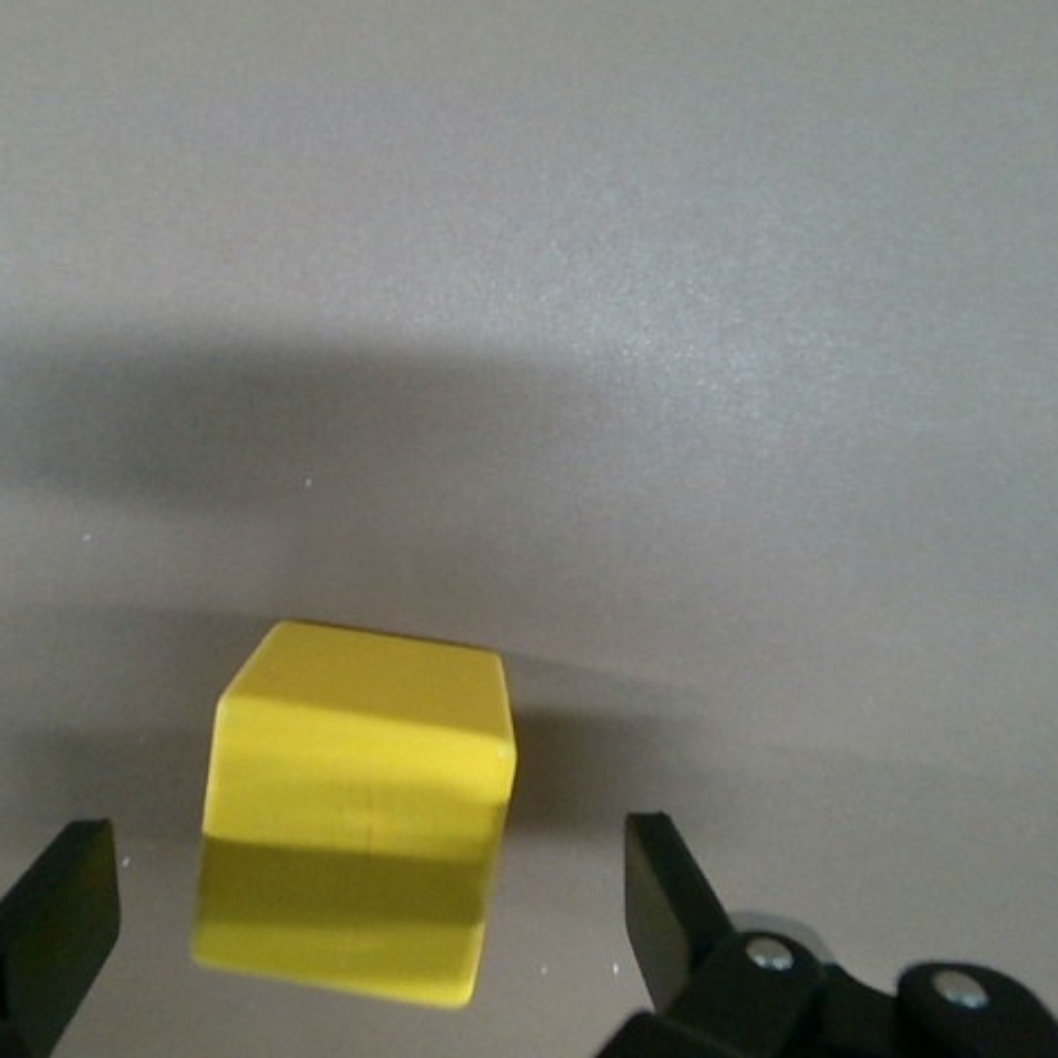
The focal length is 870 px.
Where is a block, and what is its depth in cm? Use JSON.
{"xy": [362, 754], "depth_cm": 14.3}
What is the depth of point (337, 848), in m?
0.14
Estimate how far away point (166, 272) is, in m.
0.18
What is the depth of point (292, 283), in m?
0.18
